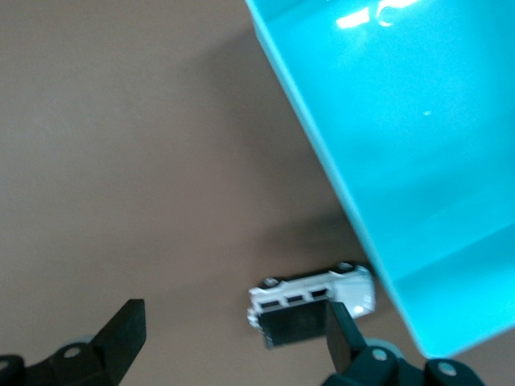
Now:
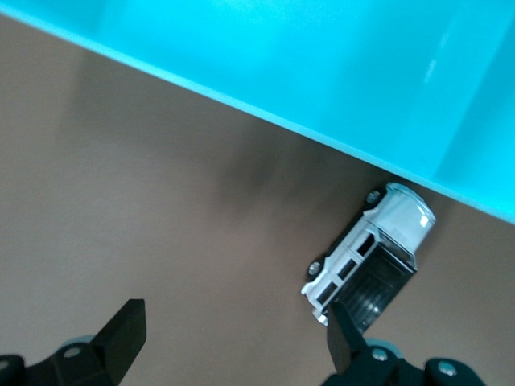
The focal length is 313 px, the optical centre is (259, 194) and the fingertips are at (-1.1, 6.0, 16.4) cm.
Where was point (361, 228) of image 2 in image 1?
[322, 280]
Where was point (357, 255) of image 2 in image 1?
[308, 295]
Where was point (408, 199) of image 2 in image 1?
[366, 284]
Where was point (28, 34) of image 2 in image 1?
out of view
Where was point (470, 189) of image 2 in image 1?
[411, 307]
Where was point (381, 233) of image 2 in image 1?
[333, 293]
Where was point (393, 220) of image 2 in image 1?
[346, 291]
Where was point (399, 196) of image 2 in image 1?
[361, 279]
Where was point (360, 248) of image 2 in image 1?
[313, 292]
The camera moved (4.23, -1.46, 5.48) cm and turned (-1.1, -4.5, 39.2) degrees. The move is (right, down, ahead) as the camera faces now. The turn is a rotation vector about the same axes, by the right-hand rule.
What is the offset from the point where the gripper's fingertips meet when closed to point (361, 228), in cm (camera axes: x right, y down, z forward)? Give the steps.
Match in image 1: (322, 280)
Lens distortion: small
With the camera's turn undone = (322, 280) rotated by (1.1, 4.5, -39.2) degrees = (385, 208)
Parallax in x = 385 − 361 = 24 px
Pixels from centre = 385 − 259 = 126 px
Depth = (focal length × move right − pixels from centre × move ahead) ÷ parallax = (313 × 4.23 − 126 × 5.48) ÷ 24 = (1323.99 − 690.48) ÷ 24 = 633.51 ÷ 24 = 26.4 cm
Right of the camera = (x − centre x) × depth ÷ focal length = (361 − 259) × 26.4 ÷ 313 = 8.6 cm
Down from the camera = (y − centre y) × depth ÷ focal length = (228 − 194) × 26.4 ÷ 313 = 2.9 cm
Offset = (right, down, depth) − fingertips = (8.6, 2.9, 26.4) − (-1.1, 6.0, 16.4) = (9.7, -3.1, 10.0) cm
Is that point where the fingertips would close? no
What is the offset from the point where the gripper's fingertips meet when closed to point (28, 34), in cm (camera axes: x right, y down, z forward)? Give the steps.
Match in image 1: out of view, so can't triangulate
Estimated depth ≈ 22.3 cm
Right of the camera ≈ -16.7 cm
Down from the camera ≈ -11.5 cm
Offset = (right, down, depth) − fingertips = (-16.7, -11.5, 22.3) − (-1.1, 6.0, 16.4) = (-15.6, -17.5, 5.9) cm
Is that point where the fingertips would close? no
